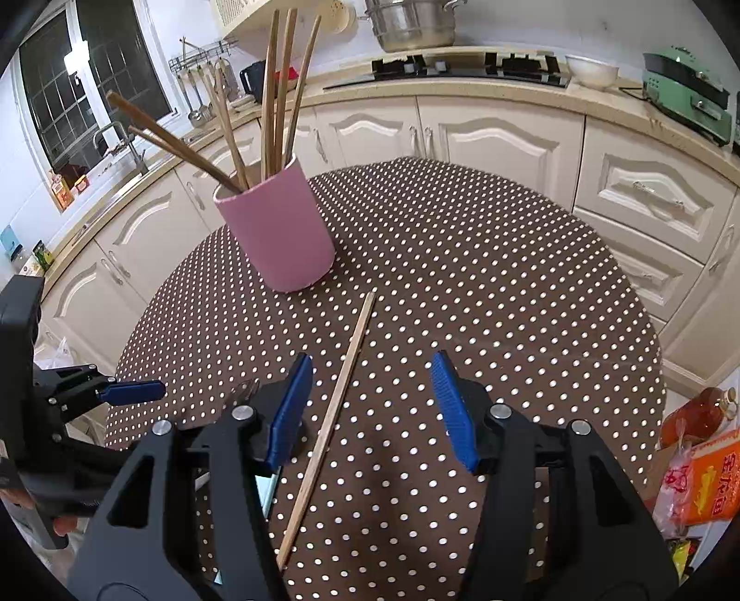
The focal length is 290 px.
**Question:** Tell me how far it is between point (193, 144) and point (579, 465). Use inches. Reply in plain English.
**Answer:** Measured point to point, point (193, 144) and point (579, 465) are 51.8 in apart.

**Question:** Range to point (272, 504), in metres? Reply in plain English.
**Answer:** The camera is separated from point (272, 504) by 0.132 m.

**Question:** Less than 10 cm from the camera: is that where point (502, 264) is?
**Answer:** no

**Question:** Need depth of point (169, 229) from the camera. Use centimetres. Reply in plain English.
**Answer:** Along the camera's viewing axis, point (169, 229) is 90.7 cm out.

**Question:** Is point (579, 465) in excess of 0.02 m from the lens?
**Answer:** yes

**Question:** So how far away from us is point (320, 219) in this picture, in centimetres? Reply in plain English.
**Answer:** Point (320, 219) is at a depth of 24.7 cm.

